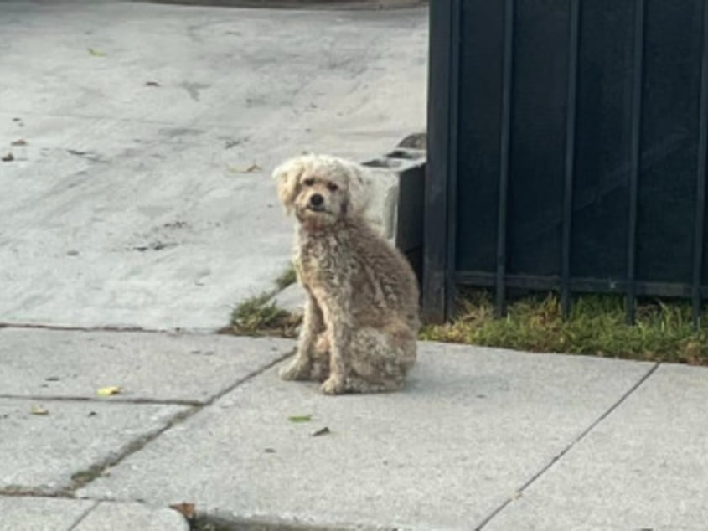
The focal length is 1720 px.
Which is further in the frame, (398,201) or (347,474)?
(398,201)

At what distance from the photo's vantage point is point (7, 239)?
8.41 m

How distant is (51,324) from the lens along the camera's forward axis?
24.4 ft

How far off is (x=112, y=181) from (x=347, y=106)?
1837 mm

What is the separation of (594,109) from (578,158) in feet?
0.70

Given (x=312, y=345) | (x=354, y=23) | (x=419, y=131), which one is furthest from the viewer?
(x=354, y=23)

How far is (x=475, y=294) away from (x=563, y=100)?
94cm

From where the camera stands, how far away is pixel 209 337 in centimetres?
727

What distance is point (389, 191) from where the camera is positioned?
7.37 m

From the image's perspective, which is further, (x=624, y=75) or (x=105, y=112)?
(x=105, y=112)

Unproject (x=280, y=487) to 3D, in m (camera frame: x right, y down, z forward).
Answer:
(-0.23, 0.70, 5.45)

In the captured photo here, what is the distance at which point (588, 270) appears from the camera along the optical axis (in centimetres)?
723

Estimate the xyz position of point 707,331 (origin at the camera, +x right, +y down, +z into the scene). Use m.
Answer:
(1.44, 0.27, 7.03)

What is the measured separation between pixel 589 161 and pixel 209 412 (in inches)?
78.8

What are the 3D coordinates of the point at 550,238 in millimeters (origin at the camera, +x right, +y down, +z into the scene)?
(824, -114, 7254)

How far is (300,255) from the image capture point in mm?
6409

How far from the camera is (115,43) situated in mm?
11976

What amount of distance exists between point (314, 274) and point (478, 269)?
4.02ft

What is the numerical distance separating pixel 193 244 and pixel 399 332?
217cm

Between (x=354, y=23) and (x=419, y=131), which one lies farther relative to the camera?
(x=354, y=23)

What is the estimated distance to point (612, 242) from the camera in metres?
7.18

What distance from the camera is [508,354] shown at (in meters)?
7.02

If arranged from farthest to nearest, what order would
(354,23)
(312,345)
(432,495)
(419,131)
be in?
(354,23) → (419,131) → (312,345) → (432,495)
